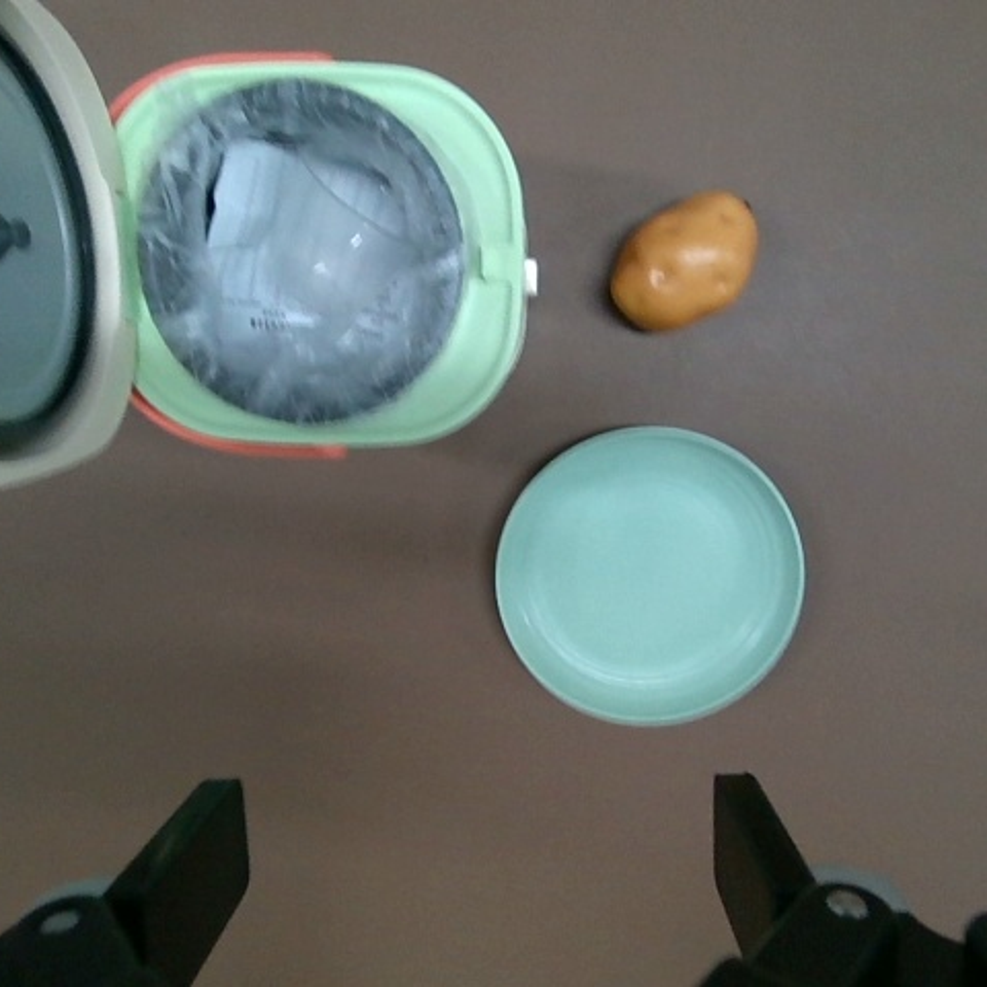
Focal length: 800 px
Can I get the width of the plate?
19.9 cm
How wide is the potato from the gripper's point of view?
8.8 cm
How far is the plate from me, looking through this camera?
52.4 cm
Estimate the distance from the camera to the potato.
44.2 cm
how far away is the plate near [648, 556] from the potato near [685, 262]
18.9 cm
